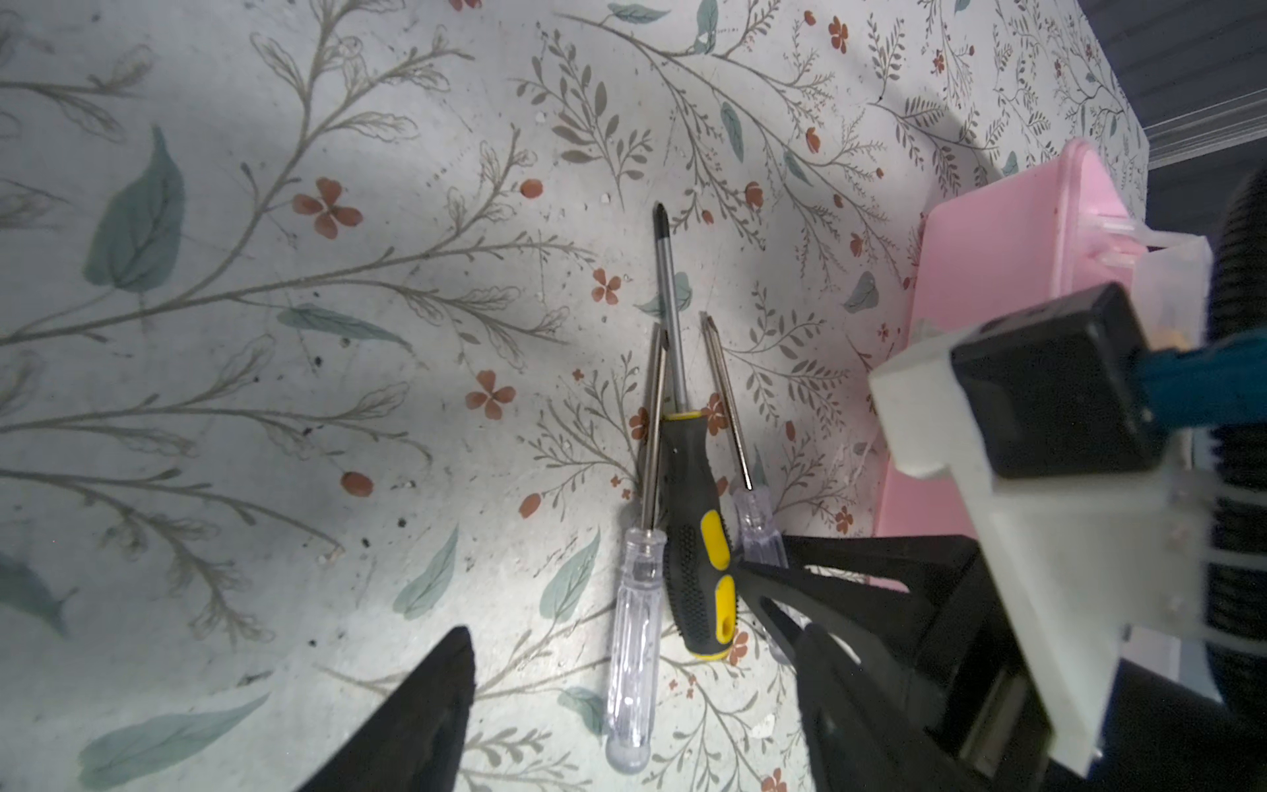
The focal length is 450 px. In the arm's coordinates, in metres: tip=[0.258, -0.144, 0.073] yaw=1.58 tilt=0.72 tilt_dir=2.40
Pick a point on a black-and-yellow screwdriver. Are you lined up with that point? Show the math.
Black-and-yellow screwdriver: at (697, 551)
Spot straight below the gripper: (531, 567)
Offset right in the picture ≈ 0.052 m
Offset up in the picture ≈ 0.003 m
Picture right, in the arm's axes = (cos(yaw), sin(yaw)) = (cos(1.58), sin(1.58)) = (-0.009, 1.000)
Picture up, in the arm's axes = (-sin(yaw), cos(yaw)) = (-1.000, -0.009)
Move = offset right × picture right + offset up × picture up = 0.052 × (-0.009, 1.000) + 0.003 × (-1.000, -0.009) = (-0.003, 0.052) m
Target = tip + move = (0.258, -0.144) + (-0.003, 0.052) = (0.255, -0.092) m
Length of the move = √((-0.003)² + 0.052²) = 0.052 m
Lined up (within 0.02 m)? 0.052 ≥ 0.02, so no
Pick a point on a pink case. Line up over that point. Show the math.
Pink case: at (1009, 254)
Spot straight below the gripper: (531, 567)
Offset right in the picture ≈ 0.225 m
Offset up in the picture ≈ 0.122 m
Picture right, in the arm's axes = (cos(yaw), sin(yaw)) = (cos(1.58), sin(1.58)) = (-0.009, 1.000)
Picture up, in the arm's axes = (-sin(yaw), cos(yaw)) = (-1.000, -0.009)
Move = offset right × picture right + offset up × picture up = 0.225 × (-0.009, 1.000) + 0.122 × (-1.000, -0.009) = (-0.124, 0.224) m
Target = tip + move = (0.258, -0.144) + (-0.124, 0.224) = (0.134, 0.080) m
Length of the move = √((-0.124)² + 0.224²) = 0.256 m
Already lined up (within 0.02 m)? 0.256 ≥ 0.02, so no
